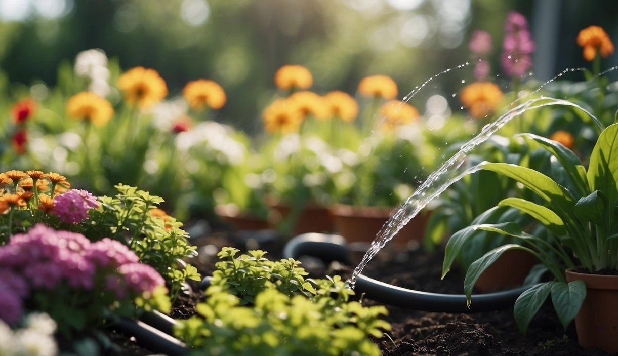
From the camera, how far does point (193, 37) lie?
32.6 m

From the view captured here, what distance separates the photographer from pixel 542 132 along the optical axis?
114 inches

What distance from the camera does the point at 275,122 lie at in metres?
4.58

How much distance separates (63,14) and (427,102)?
31.7 meters

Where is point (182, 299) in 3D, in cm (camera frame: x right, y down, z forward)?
(-44, 42, 205)

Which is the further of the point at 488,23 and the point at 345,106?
the point at 488,23

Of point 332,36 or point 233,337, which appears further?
point 332,36

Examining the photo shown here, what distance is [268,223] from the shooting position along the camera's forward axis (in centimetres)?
453

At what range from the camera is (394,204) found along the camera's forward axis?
4019 millimetres

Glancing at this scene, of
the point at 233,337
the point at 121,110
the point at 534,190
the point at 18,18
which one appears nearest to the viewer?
the point at 233,337

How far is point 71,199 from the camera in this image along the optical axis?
164 centimetres

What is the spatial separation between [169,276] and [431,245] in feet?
4.78

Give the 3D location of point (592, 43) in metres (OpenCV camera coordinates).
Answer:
(1.23, -0.58, 2.58)

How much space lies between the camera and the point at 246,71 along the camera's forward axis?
3162 centimetres

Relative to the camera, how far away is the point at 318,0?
32074mm

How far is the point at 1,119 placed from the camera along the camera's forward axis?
5.09 m

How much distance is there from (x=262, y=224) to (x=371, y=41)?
95.1 feet

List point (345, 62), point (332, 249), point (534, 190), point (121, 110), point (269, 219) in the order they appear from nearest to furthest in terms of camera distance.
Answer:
1. point (534, 190)
2. point (332, 249)
3. point (269, 219)
4. point (121, 110)
5. point (345, 62)

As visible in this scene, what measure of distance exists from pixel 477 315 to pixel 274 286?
41.2 inches

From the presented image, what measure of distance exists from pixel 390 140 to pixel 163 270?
107 inches

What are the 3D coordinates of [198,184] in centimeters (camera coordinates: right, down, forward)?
(-96, 6, 508)

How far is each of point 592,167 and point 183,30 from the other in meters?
32.3

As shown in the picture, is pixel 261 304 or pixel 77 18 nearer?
pixel 261 304
